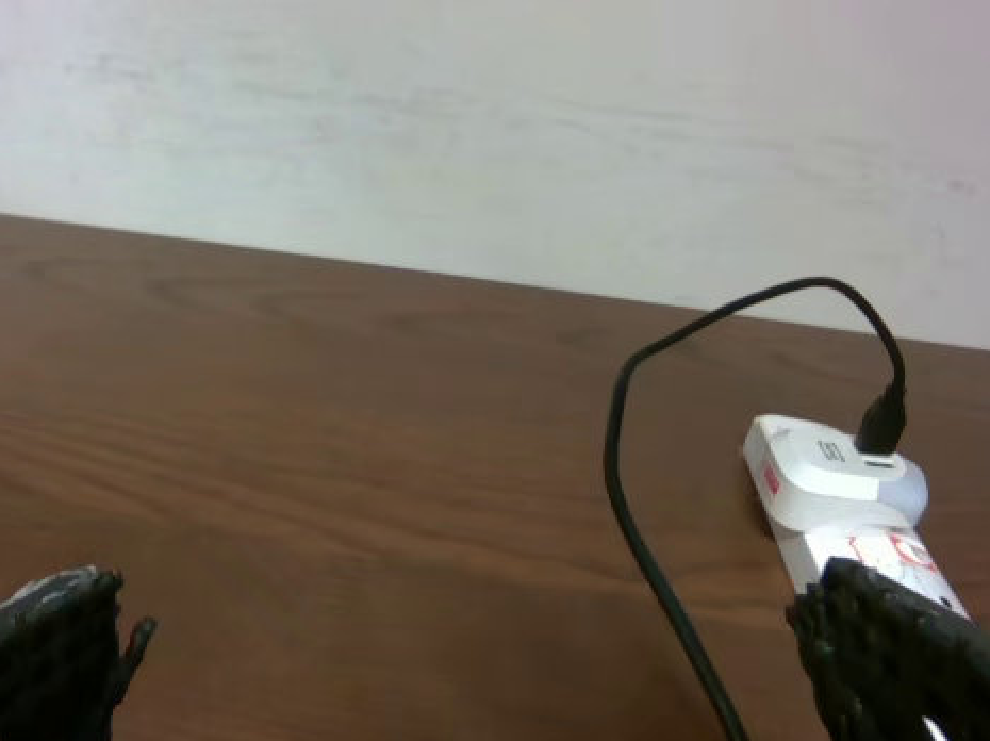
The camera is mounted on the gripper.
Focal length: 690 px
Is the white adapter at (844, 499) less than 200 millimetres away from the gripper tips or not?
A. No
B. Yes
A
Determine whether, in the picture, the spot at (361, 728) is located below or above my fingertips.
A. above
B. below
B
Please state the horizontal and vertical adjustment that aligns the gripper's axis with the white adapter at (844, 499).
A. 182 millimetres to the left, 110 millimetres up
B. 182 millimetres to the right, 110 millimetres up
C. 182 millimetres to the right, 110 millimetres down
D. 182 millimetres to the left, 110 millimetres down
C
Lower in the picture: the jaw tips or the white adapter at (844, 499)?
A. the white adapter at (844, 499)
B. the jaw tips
B
